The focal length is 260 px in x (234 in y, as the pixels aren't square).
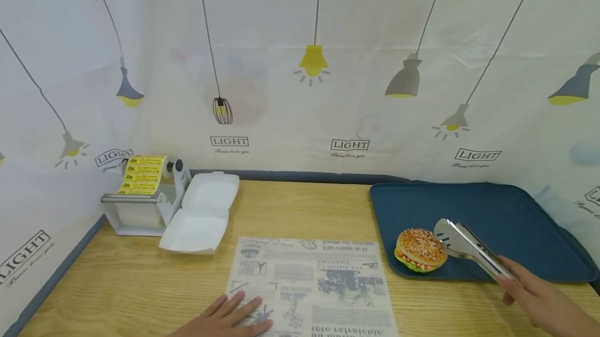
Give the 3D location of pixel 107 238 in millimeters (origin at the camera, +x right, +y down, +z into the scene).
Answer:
(-435, 175, 566)

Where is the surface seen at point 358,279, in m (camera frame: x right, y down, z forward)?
(0.111, 0.234, 0.495)

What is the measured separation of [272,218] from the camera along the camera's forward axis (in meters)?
0.60

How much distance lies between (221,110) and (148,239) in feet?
1.17

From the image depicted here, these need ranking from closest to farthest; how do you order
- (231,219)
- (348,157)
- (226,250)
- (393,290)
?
(393,290), (226,250), (231,219), (348,157)

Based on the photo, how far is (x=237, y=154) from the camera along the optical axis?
67.0 cm

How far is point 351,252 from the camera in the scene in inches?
21.33

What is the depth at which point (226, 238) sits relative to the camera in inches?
21.96

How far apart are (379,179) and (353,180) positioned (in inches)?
2.71

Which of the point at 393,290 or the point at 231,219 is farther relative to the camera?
the point at 231,219

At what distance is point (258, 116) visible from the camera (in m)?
0.59

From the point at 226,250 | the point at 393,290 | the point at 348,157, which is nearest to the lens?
the point at 393,290

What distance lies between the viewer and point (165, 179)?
22.54 inches

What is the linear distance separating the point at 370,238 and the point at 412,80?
1.205ft

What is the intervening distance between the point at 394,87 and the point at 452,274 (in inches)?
16.39

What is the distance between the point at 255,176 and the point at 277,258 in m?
0.27

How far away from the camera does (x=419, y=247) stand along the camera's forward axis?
48.1 cm

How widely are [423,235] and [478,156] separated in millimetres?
269

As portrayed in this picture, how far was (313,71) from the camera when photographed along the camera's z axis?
0.52 meters

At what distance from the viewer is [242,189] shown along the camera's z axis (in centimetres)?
67.9

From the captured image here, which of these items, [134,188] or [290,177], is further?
[290,177]

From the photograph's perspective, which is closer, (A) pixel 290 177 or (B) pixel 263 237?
(B) pixel 263 237

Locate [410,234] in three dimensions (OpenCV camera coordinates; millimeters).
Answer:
(211, 141, 511)
